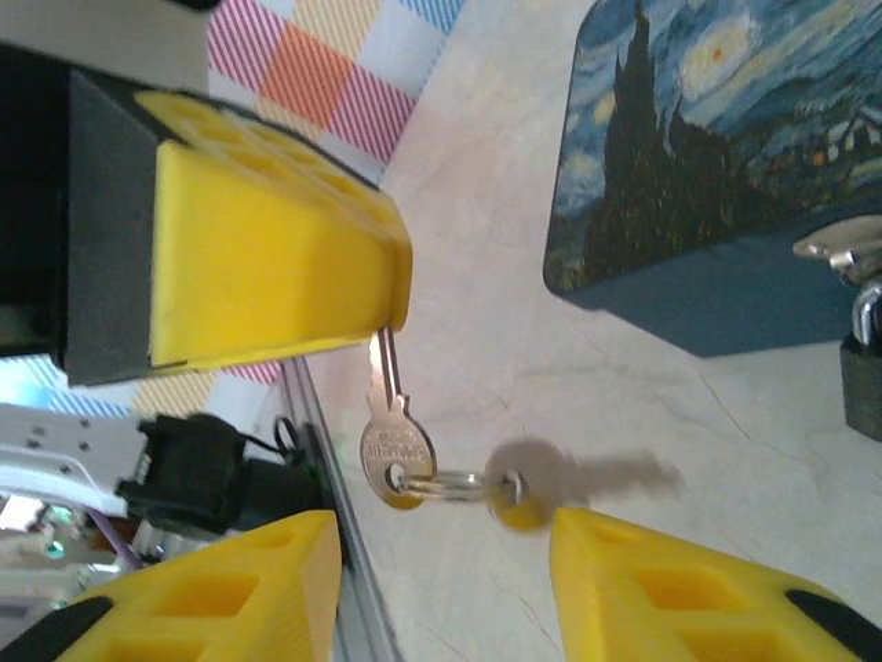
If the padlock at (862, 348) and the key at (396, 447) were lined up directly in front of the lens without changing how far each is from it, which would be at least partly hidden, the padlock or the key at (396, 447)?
the padlock
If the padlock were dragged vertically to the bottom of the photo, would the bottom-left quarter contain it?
no
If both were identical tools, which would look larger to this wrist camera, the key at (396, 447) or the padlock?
the key
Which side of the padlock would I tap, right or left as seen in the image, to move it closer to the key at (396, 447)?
right
